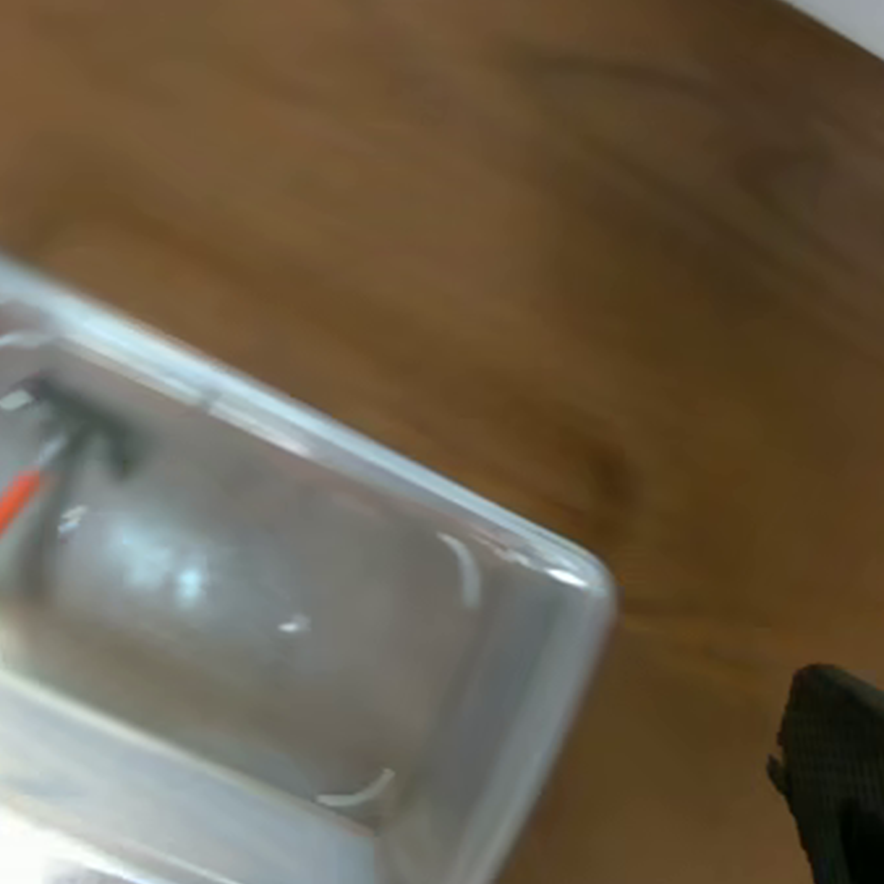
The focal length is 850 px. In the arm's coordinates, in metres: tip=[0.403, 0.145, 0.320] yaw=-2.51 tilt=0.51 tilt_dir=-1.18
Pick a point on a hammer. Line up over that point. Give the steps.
Hammer: at (14, 503)
Where the gripper would land: (282, 541)
Gap right in the picture ≈ -0.130 m
Gap up in the picture ≈ 0.019 m
Picture right, in the arm's axes = (cos(yaw), sin(yaw)) = (cos(-2.51), sin(-2.51)) = (-0.807, -0.590)
Picture up, in the arm's axes = (-sin(yaw), cos(yaw)) = (0.590, -0.807)
Move = gap right × picture right + gap up × picture up = -0.130 × (-0.807, -0.590) + 0.019 × (0.590, -0.807) = (0.116, 0.061) m
Target = tip + move = (0.403, 0.145) + (0.116, 0.061) = (0.519, 0.206) m
Length of the move = √(0.116² + 0.061²) = 0.131 m
Already lined up (within 0.02 m)? 0.131 ≥ 0.02, so no
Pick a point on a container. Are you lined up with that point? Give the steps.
Container: at (511, 691)
Where the gripper would land: (282, 541)
Gap right in the picture ≈ 0.117 m
Gap up in the picture ≈ -0.077 m
Picture right, in the arm's axes = (cos(yaw), sin(yaw)) = (cos(-2.51), sin(-2.51)) = (-0.807, -0.590)
Picture up, in the arm's axes = (-sin(yaw), cos(yaw)) = (0.590, -0.807)
Move = gap right × picture right + gap up × picture up = 0.117 × (-0.807, -0.590) + (-0.077) × (0.590, -0.807) = (-0.140, -0.007) m
Target = tip + move = (0.403, 0.145) + (-0.140, -0.007) = (0.263, 0.138) m
Length of the move = √((-0.140)² + (-0.007)²) = 0.140 m
Lined up (within 0.02 m)? 0.140 ≥ 0.02, so no
